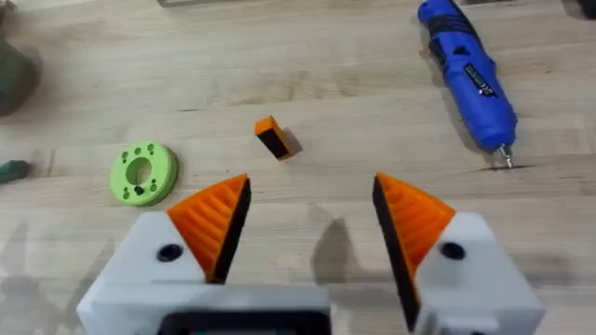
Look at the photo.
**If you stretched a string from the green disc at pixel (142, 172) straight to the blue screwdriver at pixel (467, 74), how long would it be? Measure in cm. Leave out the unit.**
42.1

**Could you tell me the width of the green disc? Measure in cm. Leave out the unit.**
9.4

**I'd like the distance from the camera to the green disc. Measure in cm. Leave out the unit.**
46.1

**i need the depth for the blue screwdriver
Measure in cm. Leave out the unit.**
37.2

